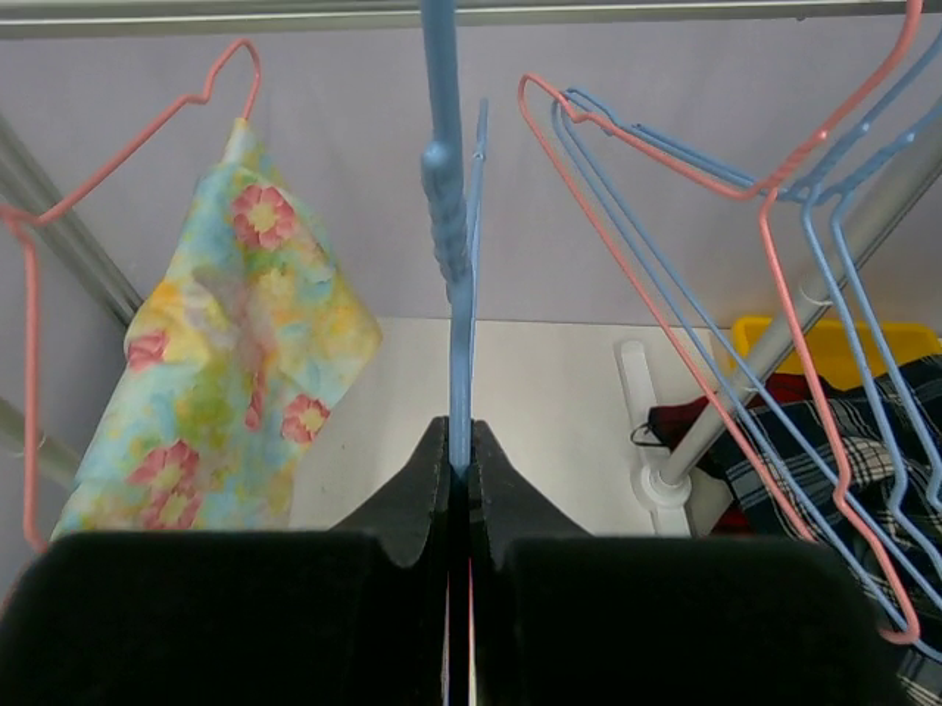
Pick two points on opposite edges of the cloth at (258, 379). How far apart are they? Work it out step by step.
True size ≈ 14.3 cm
Endpoints: (134, 320), (328, 413)
Size in pixels = sqrt((328 - 134)^2 + (413 - 320)^2) = 215 px
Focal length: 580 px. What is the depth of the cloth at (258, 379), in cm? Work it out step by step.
Depth = focal length * true size / size in pixels = 580 * 14.3 / 215 = 38.6 cm
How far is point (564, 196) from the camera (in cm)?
56.8
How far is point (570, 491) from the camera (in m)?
0.636
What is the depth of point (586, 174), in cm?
53.5
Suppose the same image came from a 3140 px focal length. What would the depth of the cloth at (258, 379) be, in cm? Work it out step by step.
Depth = focal length * true size / size in pixels = 3140 * 14.3 / 215 = 208.8 cm
